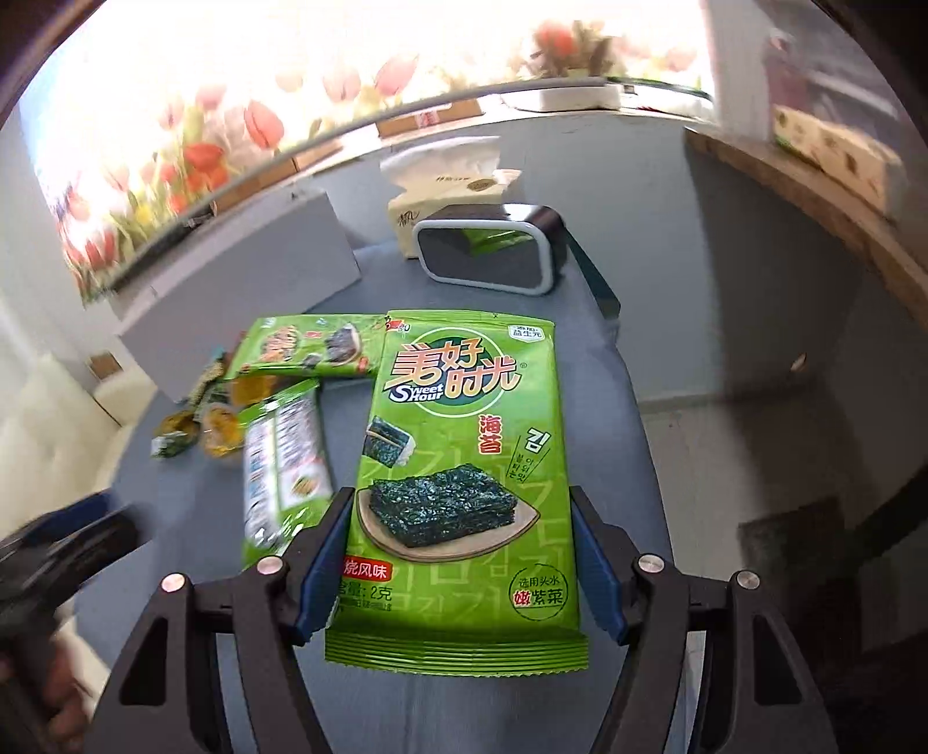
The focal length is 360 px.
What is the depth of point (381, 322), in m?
0.304
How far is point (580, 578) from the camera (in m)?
0.091
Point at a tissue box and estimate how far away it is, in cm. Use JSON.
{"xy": [423, 200], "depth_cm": 33.7}
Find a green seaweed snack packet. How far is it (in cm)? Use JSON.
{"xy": [459, 579], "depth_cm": 9.3}
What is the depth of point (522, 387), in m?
0.134
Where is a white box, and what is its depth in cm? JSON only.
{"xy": [278, 255], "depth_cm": 33.0}
